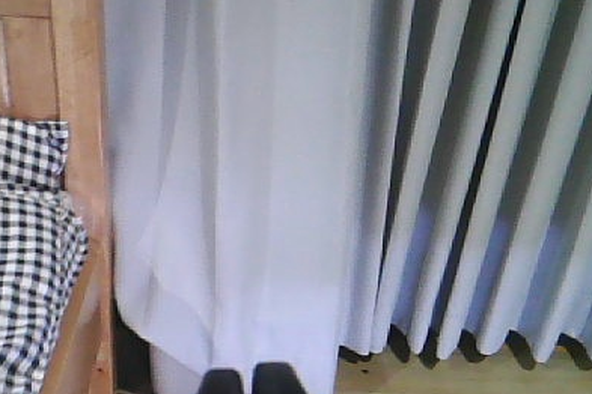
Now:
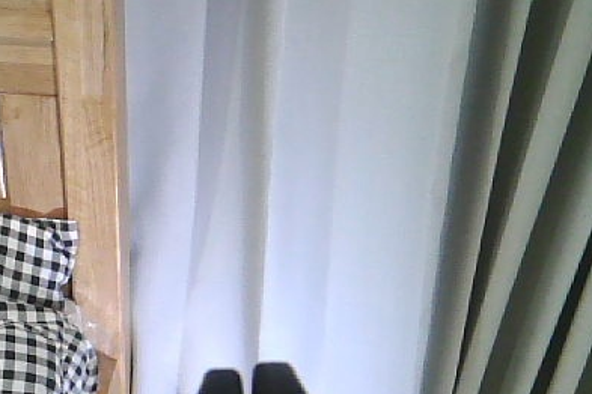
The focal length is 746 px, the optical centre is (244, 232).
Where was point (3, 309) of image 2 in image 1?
[11, 189]
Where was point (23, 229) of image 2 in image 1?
[24, 128]
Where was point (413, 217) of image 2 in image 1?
[336, 121]
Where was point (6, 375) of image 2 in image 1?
[20, 227]
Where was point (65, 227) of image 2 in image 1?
[58, 127]
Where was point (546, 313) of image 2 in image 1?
[450, 209]
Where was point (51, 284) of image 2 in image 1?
[48, 173]
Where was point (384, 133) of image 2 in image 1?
[311, 51]
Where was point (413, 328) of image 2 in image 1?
[340, 214]
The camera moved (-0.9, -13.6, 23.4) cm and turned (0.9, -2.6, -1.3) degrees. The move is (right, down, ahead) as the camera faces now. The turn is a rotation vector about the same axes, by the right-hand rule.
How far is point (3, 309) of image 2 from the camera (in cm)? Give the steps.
Same point in image 1: (11, 189)
Lens distortion: small
Corrected for the turn = (11, 189) rotated by (-0.9, 2.6, 1.3) degrees = (49, 196)
Shift in y = 196 - 309 = -113 px
Pixels from centre = 196 - 232 = -36 px
Depth = (focal length · move down - pixels from centre · move ahead) / shift = (746 · (-13.6) - (-36) · 23.4) / (-113) = (-10145.6 - (-842.4)) / (-113) = -9303.2 / (-113) = 82.3 cm
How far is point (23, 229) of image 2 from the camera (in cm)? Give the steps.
Same point in image 1: (24, 128)
Lens distortion: small
Corrected for the turn = (24, 128) rotated by (-0.9, 2.6, 1.3) degrees = (63, 137)
Shift in y = 137 - 229 = -92 px
Pixels from centre = 137 - 232 = -95 px
Depth = (focal length · move down - pixels from centre · move ahead) / shift = (746 · (-13.6) - (-95) · 23.4) / (-92) = (-10145.6 - (-2223)) / (-92) = -7922.6 / (-92) = 86.1 cm
